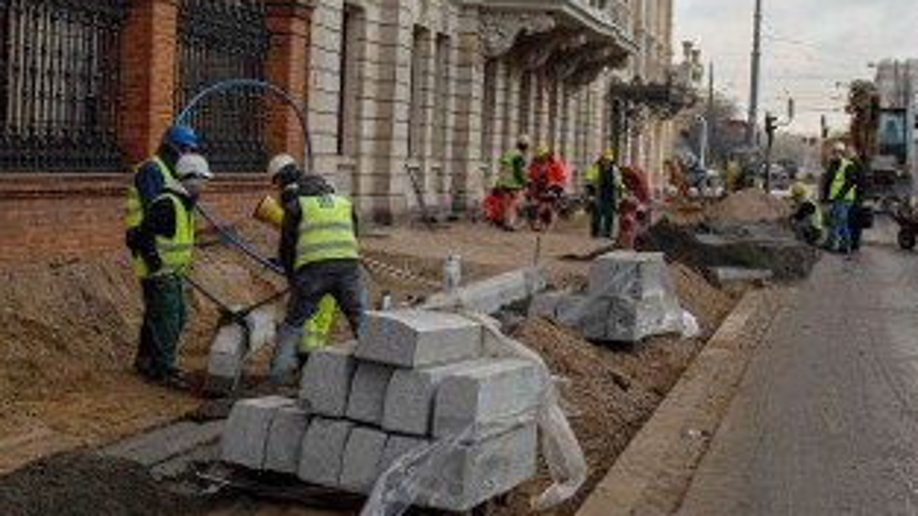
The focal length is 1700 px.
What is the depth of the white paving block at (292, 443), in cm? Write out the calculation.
Endpoints: (297, 404), (273, 474)
True size ~ 35.1 cm
Apparent size = sqrt((297 - 273)**2 + (474 - 404)**2) = 74 px
Depth = focal length * true size / apparent size = 1700 * 35.1 / 74 = 806.4 cm
